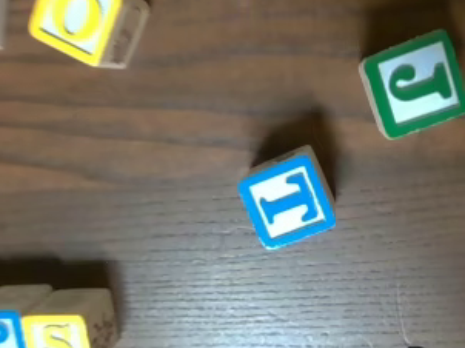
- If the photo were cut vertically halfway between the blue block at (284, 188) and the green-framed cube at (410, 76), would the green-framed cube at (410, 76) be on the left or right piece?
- Right
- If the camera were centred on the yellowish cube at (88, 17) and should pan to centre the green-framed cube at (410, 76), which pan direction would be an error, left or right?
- Left
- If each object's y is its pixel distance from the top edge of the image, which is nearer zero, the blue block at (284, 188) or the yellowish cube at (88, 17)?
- The yellowish cube
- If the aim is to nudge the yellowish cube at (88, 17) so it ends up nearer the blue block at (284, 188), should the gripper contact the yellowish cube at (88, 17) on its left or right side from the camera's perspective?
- Left
